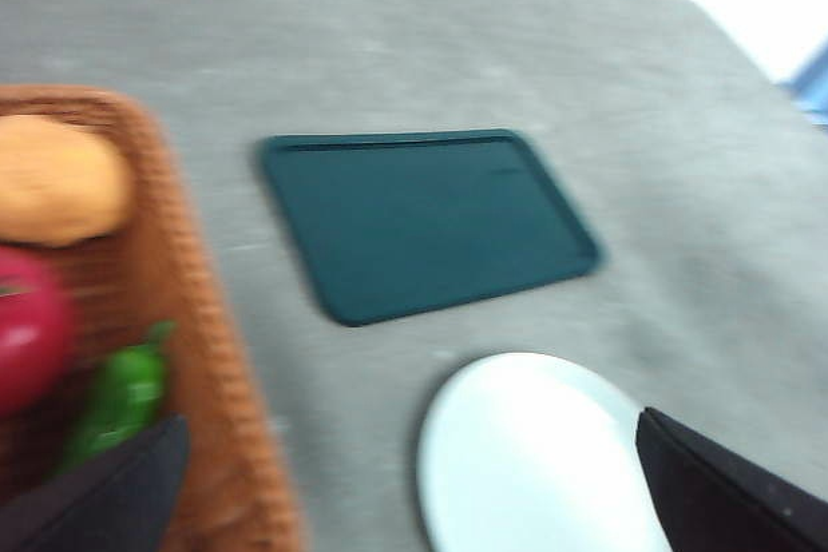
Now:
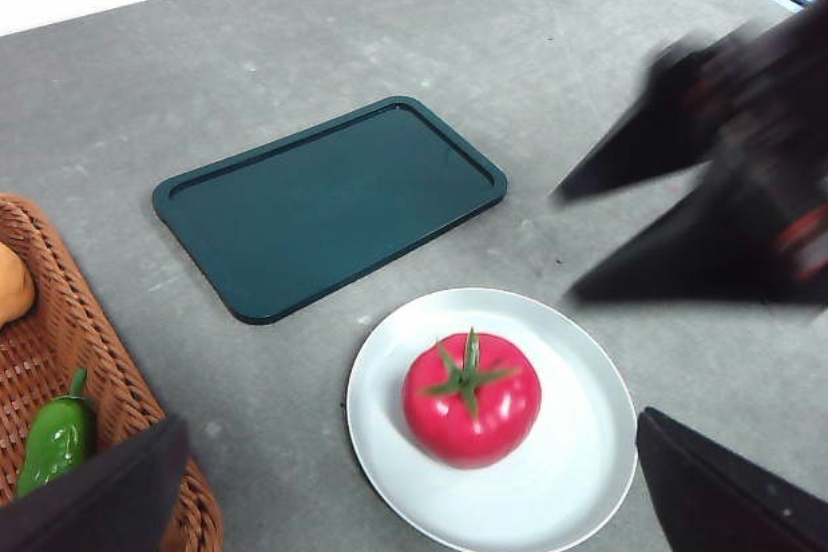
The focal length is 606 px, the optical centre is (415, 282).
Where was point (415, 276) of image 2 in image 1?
[502, 324]
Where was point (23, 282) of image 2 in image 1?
[124, 203]
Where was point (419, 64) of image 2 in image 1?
[535, 105]
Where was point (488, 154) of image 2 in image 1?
[588, 220]
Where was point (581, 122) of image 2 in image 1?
[675, 218]
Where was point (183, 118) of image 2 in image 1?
[299, 75]
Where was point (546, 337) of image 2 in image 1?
[623, 434]
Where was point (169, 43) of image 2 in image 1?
out of view
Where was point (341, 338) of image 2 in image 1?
[420, 368]
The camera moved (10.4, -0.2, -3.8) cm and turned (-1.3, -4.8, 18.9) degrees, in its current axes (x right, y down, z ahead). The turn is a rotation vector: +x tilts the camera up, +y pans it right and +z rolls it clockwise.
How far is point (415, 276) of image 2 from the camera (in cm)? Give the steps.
Match in image 1: (502, 324)
Lens distortion: small
Without the rotation = (502, 324) rotated by (1.3, 4.8, -18.9) degrees = (560, 272)
Disparity in x = 560 - 415 = 145 px
Pixels from centre = 560 - 415 = 145 px
Depth = (focal length · move right - pixels from centre · move ahead) / disparity = (606 · 10.4 - 145 · (-3.8)) / 145 = (6302.4 - (-551)) / 145 = 6853.4 / 145 = 47.3 cm
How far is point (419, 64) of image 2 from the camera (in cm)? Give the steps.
Match in image 1: (535, 105)
Lens distortion: small
Without the rotation = (535, 105) rotated by (1.3, 4.8, -18.9) degrees = (521, 49)
Disparity in x = 521 - 419 = 102 px
Pixels from centre = 521 - 415 = 106 px
Depth = (focal length · move right - pixels from centre · move ahead) / disparity = (606 · 10.4 - 106 · (-3.8)) / 102 = (6302.4 - (-402.8)) / 102 = 6705.2 / 102 = 65.7 cm
